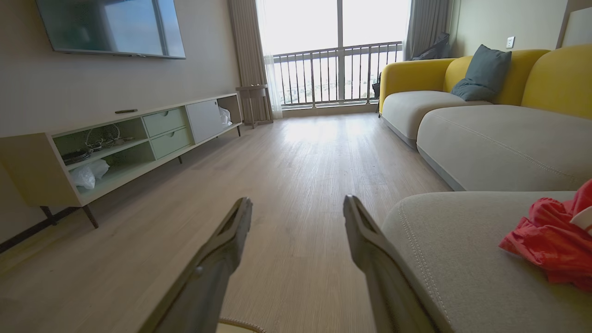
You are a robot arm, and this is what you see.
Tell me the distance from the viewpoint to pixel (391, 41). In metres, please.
3.048
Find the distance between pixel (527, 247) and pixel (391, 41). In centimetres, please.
345.6
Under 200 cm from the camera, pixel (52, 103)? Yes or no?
Yes.
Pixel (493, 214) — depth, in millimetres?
370
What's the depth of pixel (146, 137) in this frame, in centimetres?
135.6
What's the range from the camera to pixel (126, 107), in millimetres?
1571
